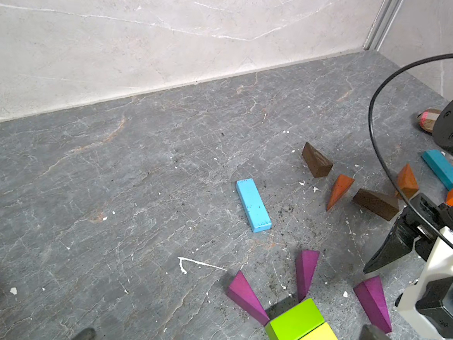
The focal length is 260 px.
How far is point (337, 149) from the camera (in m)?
0.514
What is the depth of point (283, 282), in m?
0.351
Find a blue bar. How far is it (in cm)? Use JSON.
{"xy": [258, 218], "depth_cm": 38.8}
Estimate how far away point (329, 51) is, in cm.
77.1
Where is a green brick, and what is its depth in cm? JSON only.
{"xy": [302, 318], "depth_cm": 29.8}
